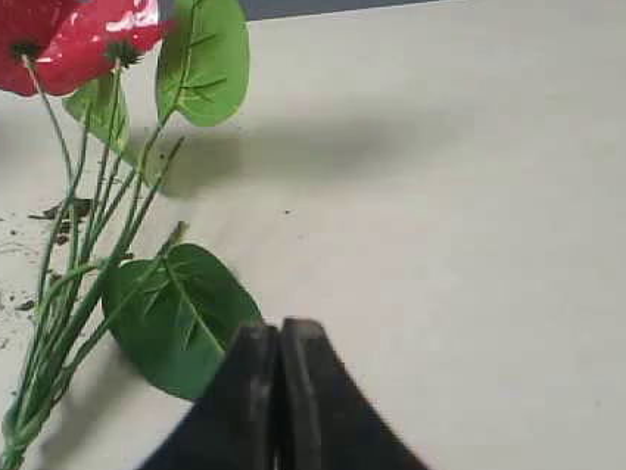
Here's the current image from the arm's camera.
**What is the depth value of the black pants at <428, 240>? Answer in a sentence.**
I can't see the black pants here.

**How far away does pixel <0, 19> sit from the point where this was shot? Tell me briefly.**
16.8 inches or so.

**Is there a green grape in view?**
No

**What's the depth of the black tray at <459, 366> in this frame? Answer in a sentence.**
I can't answer that: there isn't a black tray in the photo.

**Give a pixel on a flower, and its distance along the optical axis in inches.**
<103, 36>, 16.2 inches

**Could you estimate how far pixel <58, 293> is from the camera? Answer in a sentence.**
The depth is 13.4 inches.

